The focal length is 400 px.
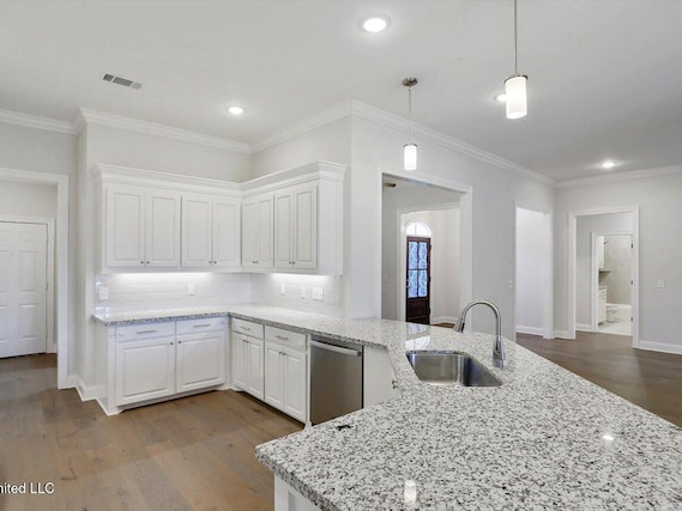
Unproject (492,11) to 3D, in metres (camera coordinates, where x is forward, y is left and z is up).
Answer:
(2.40, -0.90, 1.47)

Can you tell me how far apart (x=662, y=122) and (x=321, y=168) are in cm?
379

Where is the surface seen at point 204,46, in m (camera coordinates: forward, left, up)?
(2.79, 0.97, 1.48)

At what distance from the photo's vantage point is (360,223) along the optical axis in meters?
3.83

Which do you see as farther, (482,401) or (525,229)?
(525,229)

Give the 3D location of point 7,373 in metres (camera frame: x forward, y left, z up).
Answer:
(4.92, 4.19, -1.49)

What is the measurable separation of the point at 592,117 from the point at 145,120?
473cm

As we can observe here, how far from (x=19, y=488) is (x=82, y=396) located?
5.62ft

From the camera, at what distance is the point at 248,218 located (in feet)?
15.1

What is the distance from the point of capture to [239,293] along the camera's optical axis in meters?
5.08

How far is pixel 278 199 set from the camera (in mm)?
4099

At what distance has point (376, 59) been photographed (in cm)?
293

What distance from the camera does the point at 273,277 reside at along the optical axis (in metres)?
4.81

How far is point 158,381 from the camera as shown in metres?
3.86

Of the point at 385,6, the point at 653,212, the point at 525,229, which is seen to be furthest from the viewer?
the point at 525,229

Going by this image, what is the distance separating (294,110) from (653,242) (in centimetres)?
635

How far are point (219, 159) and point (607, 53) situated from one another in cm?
403

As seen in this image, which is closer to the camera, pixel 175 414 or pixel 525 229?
pixel 175 414

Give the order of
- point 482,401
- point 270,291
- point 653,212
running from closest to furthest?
point 482,401 < point 270,291 < point 653,212

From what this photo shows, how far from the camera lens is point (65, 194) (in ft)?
14.1

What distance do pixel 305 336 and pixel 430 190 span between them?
411cm

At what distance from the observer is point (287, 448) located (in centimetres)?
115
